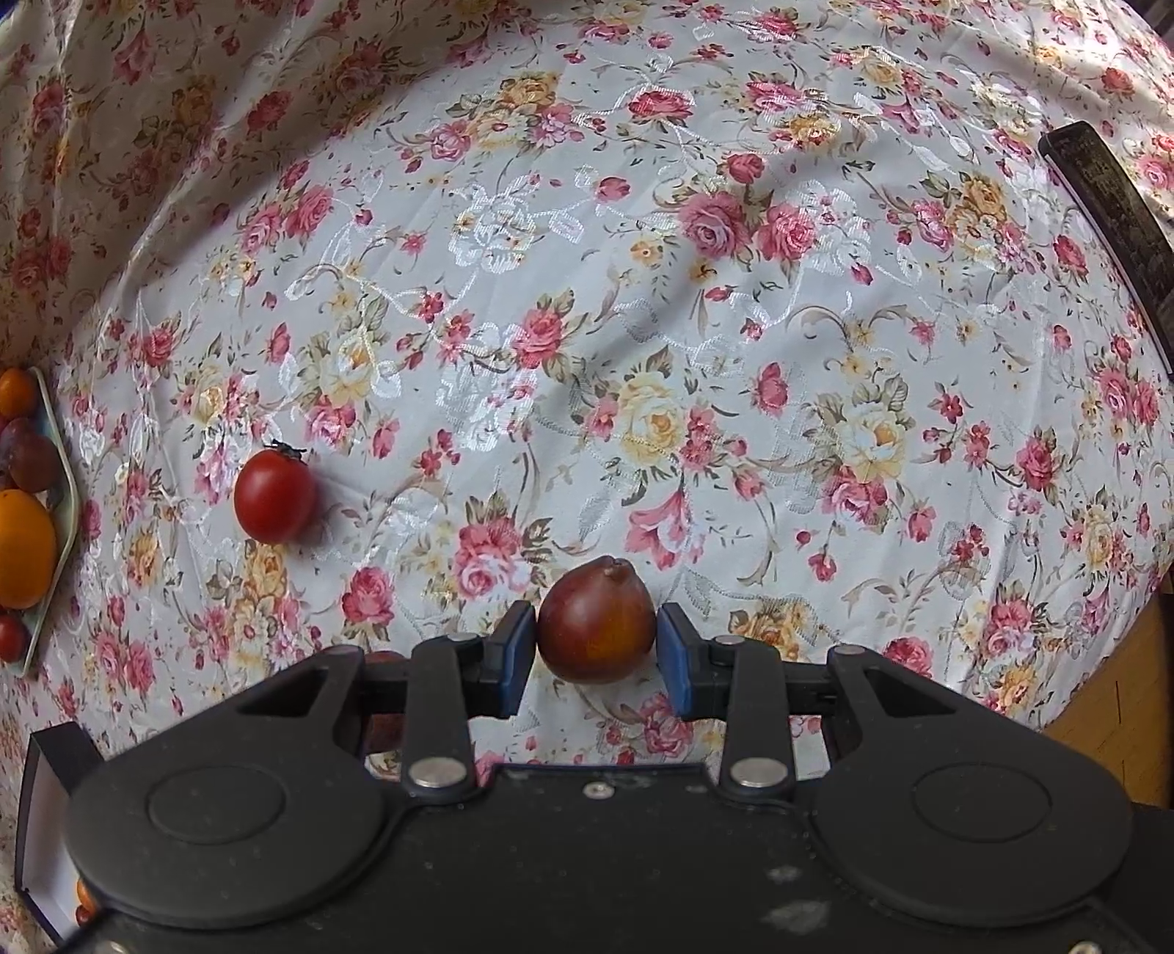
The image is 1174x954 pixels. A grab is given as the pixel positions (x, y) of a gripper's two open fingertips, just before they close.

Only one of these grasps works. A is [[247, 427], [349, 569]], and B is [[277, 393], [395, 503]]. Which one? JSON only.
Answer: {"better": "A", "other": "slips"}

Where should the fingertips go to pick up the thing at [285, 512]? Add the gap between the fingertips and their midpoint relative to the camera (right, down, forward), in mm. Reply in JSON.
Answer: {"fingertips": [[238, 556], [352, 435]], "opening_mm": 73, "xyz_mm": [-119, 7, 185]}

